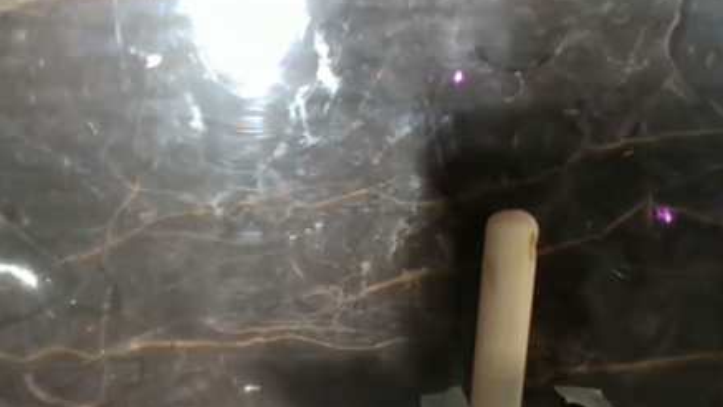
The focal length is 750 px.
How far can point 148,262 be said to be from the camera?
21.7cm

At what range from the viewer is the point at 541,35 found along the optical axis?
0.21 metres

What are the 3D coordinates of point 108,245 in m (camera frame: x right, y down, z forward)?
(-0.072, 0.012, 0.216)

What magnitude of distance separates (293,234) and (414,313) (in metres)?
0.04

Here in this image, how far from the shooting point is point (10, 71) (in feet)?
0.68

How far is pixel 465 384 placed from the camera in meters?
0.22

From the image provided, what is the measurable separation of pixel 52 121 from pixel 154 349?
0.07 meters

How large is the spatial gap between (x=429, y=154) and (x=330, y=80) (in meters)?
0.04

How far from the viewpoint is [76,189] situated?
0.699ft

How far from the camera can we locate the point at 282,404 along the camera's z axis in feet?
0.73

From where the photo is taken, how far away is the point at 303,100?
8.28 inches

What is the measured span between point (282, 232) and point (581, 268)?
0.09 m

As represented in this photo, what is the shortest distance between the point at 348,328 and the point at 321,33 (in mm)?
85

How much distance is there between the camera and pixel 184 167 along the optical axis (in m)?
0.21

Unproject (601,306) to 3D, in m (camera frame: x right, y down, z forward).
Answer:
(0.071, 0.031, 0.220)

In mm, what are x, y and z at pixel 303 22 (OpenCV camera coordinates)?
(-16, -49, 207)

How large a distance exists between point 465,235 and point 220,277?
0.07 metres

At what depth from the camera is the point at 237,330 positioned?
22.0cm
